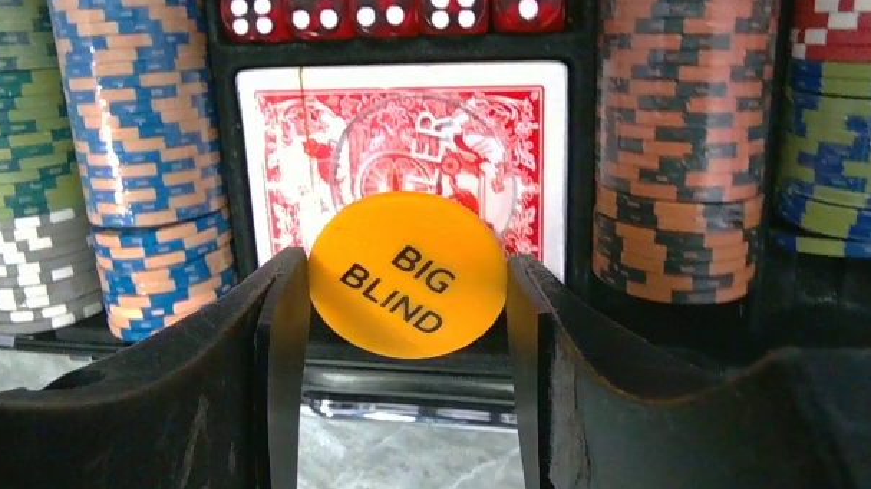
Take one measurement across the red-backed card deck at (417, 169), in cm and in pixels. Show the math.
Physical size ≈ 8.9 cm
Edge pixels: (248, 169), (566, 169)
Size in the image = 566 − 248 = 318 px
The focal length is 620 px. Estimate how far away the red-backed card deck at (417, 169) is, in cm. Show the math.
Distance from the camera = focal length × physical size ÷ size in the image = 620 × 8.9 ÷ 318 = 17.4 cm
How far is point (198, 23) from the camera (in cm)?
16.7
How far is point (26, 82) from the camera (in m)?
0.17
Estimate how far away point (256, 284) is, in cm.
11.7
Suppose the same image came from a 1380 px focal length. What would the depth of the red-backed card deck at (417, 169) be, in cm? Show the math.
Distance from the camera = focal length × physical size ÷ size in the image = 1380 × 8.9 ÷ 318 = 38.6 cm
